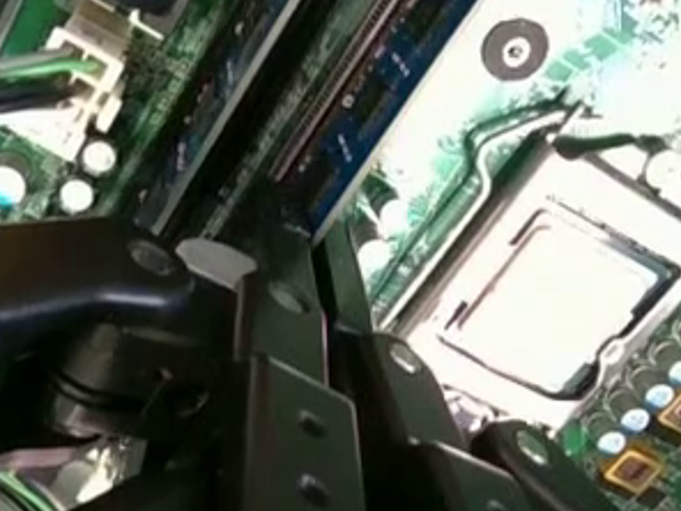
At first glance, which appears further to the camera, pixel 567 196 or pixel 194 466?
pixel 567 196

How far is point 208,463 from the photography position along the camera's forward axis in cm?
9.3

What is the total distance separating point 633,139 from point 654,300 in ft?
0.11

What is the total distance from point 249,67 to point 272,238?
26 millimetres

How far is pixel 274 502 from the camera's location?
8.2 centimetres

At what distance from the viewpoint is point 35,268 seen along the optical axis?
0.10m

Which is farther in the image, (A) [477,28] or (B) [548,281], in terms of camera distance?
(B) [548,281]

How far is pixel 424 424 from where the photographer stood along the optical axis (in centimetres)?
11.7

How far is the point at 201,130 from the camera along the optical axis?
0.479 feet

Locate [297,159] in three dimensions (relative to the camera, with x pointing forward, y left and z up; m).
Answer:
(0.163, 0.008, 0.017)

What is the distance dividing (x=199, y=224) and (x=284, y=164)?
0.02m

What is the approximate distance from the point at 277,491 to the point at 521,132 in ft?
0.36

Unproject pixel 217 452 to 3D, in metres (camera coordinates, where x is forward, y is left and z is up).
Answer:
(0.094, 0.013, -0.021)

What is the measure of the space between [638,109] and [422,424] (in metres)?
0.09

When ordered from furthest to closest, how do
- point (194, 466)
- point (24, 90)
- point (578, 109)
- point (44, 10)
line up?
point (578, 109)
point (44, 10)
point (24, 90)
point (194, 466)

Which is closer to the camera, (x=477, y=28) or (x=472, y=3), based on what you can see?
(x=472, y=3)

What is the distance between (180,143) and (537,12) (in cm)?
6.6

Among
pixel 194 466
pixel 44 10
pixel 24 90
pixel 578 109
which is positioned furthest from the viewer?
pixel 578 109

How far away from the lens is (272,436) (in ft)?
0.30

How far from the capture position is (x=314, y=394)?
103mm

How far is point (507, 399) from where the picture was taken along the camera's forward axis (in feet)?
0.66

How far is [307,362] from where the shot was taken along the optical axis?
0.375 ft

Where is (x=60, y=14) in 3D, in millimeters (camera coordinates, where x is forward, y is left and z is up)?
(149, 46, 40)
